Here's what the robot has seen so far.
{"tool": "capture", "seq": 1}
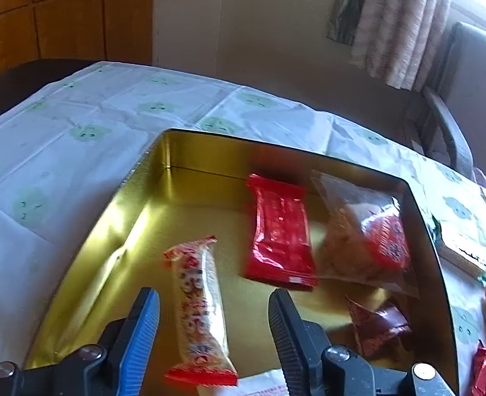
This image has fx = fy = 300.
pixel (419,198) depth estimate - 37.6 cm
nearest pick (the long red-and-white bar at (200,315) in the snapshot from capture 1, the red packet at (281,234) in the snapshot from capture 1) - the long red-and-white bar
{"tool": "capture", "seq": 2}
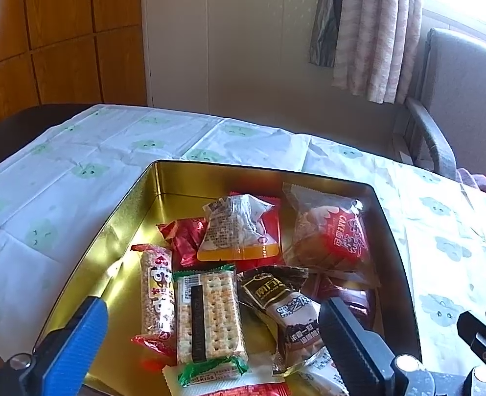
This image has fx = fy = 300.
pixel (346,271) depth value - 26.6 cm
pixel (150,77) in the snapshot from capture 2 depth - 166.5 cm
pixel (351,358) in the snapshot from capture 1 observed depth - 7.3 cm
